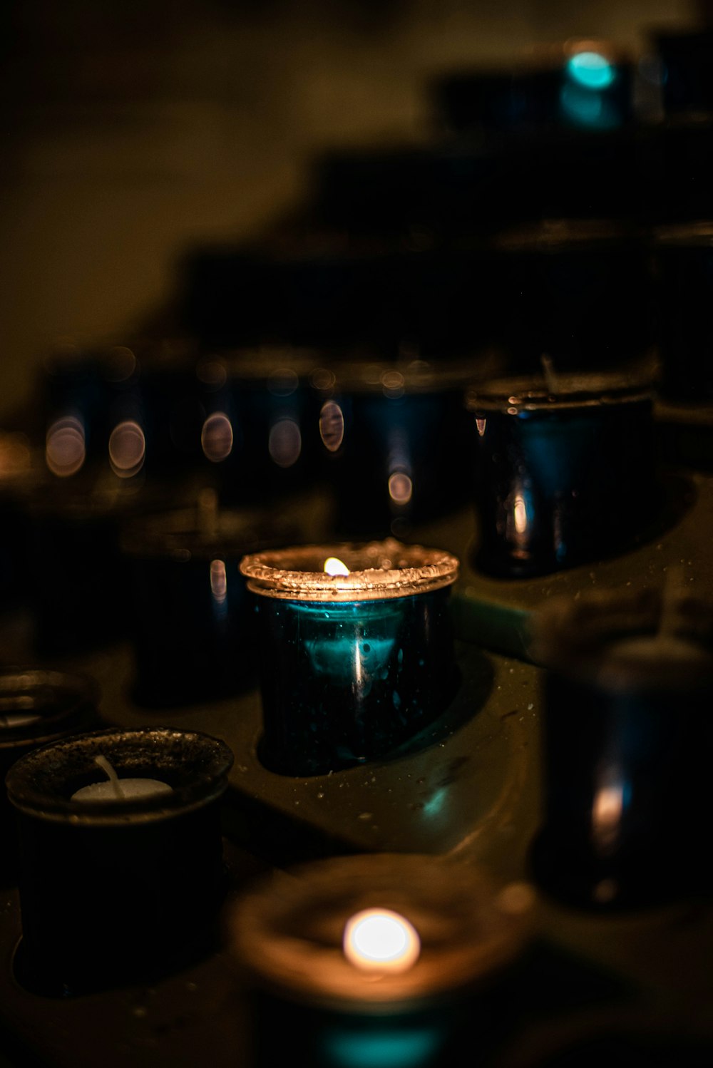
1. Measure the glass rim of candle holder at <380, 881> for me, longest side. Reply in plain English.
Judging from the image, the glass rim of candle holder at <380, 881> is about 6.6cm long.
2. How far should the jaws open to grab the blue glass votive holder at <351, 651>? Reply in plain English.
The blue glass votive holder at <351, 651> is roughly 6.1cm across.
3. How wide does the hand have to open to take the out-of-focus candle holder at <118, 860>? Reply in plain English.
The estimated width of the out-of-focus candle holder at <118, 860> is 5.7cm.
